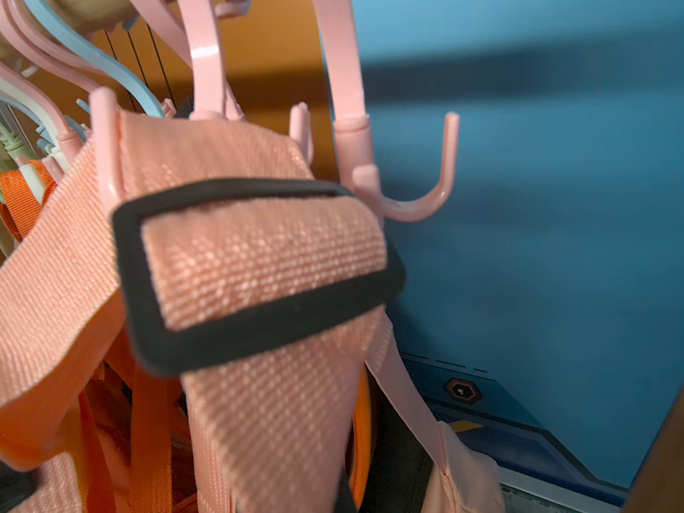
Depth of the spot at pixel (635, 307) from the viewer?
Around 33.5 cm.
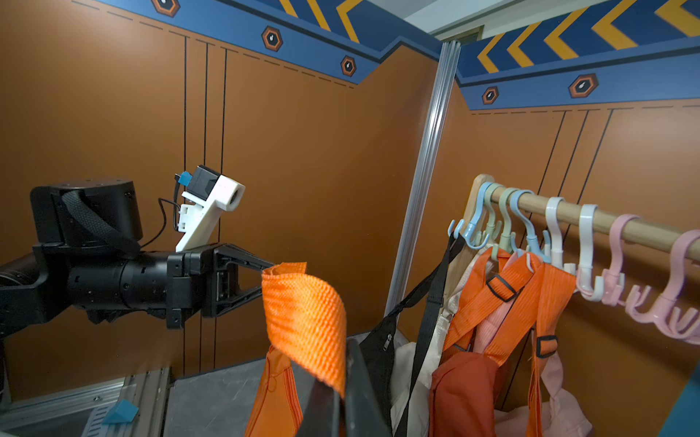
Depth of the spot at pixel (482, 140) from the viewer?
Around 68.7 cm.
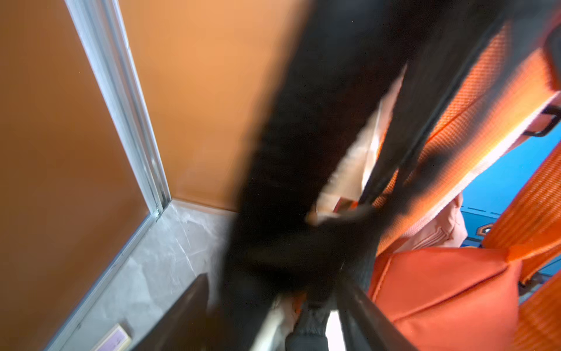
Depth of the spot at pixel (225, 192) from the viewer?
Around 47.0 cm.
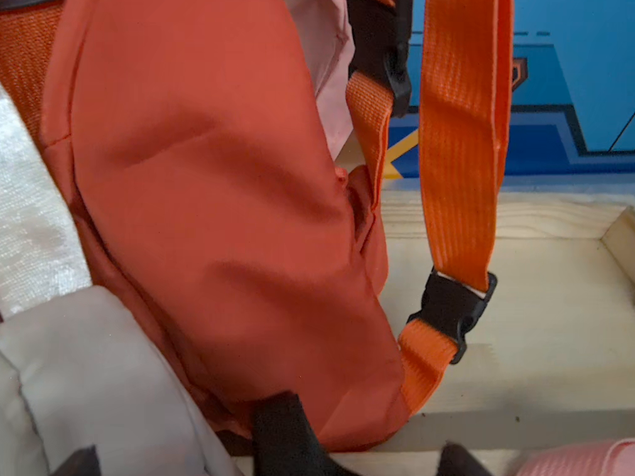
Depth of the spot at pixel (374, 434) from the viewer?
Around 27.6 cm.
